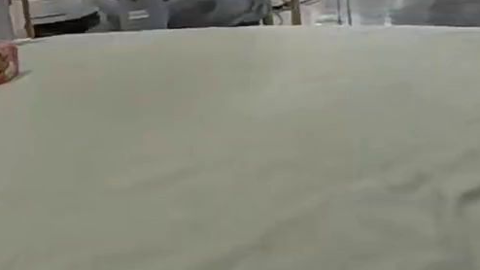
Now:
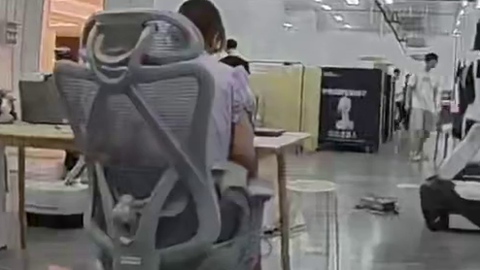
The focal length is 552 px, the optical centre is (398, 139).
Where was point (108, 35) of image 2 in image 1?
out of view
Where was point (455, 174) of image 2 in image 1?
out of view
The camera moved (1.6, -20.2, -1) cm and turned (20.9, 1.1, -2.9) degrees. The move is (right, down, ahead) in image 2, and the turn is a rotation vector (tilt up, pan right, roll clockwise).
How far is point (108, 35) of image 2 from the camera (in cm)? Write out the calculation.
Match in image 1: out of view, so can't triangulate
Estimated depth ≈ 129.2 cm
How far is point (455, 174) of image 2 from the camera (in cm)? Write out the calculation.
Match in image 1: out of view, so can't triangulate
Estimated depth ≈ 361.0 cm
